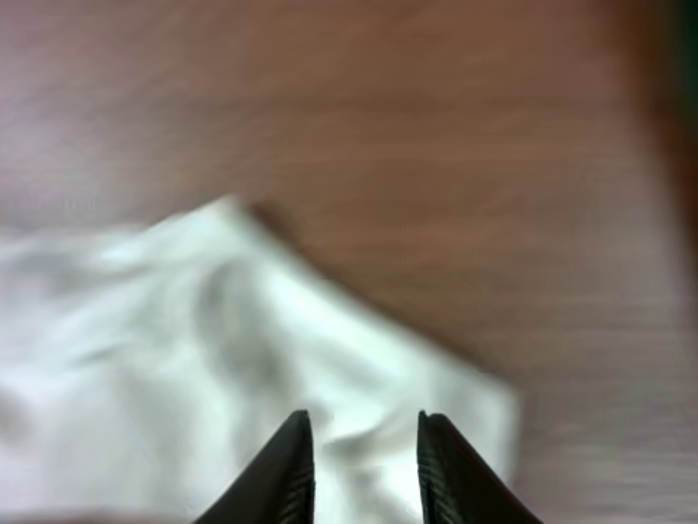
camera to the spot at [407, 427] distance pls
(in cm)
16.4 cm.

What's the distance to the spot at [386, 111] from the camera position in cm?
15.5 cm.

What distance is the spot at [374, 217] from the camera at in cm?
15.8 cm.

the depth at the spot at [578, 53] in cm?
14.8 cm.

